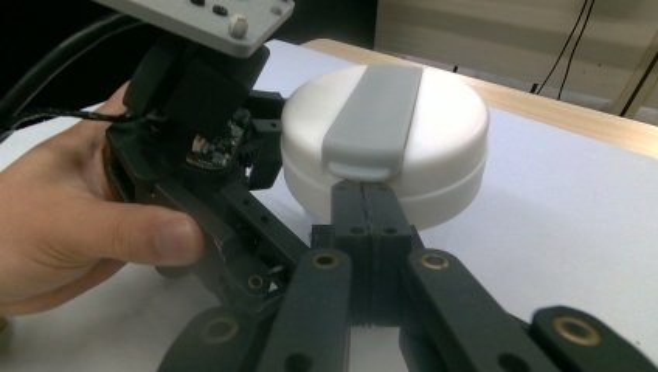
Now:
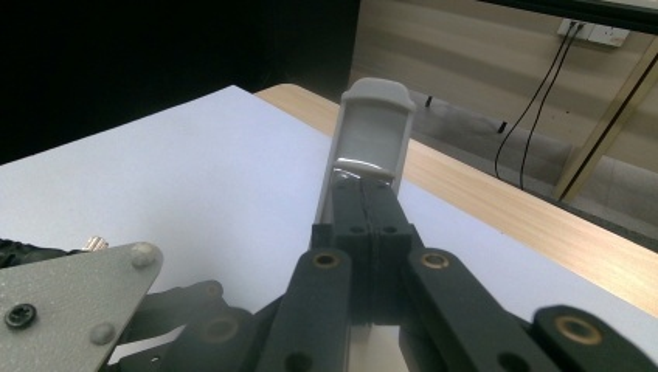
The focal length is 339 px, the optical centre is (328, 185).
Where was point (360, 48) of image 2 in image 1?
[382, 26]
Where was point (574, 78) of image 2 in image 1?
[604, 28]
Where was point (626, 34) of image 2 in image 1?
out of view
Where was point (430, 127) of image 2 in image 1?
hidden
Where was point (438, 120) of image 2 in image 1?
hidden
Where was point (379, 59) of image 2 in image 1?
[401, 34]
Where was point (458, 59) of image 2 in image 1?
[481, 24]
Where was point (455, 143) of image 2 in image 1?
hidden
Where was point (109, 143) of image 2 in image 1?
hidden
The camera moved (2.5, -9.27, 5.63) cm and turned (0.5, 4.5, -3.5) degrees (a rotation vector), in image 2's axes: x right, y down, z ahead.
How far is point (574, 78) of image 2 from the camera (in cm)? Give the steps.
Match in image 1: (604, 28)
Lens distortion: small
Corrected for the turn = (604, 28) rotated by (-0.5, -4.5, 3.5) degrees = (570, 56)
Disparity in y = 56 − 78 = -22 px
Pixels from centre = 56 − 185 = -129 px
Depth = (focal length × move down − pixels from centre × move ahead) ÷ disparity = (339 × (-9.27) − (-129) × 5.63) ÷ (-22) = (-3142.53 − (-726.27)) ÷ (-22) = -2416.26 ÷ (-22) = 109.8 cm
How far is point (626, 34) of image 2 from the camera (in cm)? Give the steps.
Match in image 1: out of view, so can't triangulate
Depth ≈ 95.9 cm
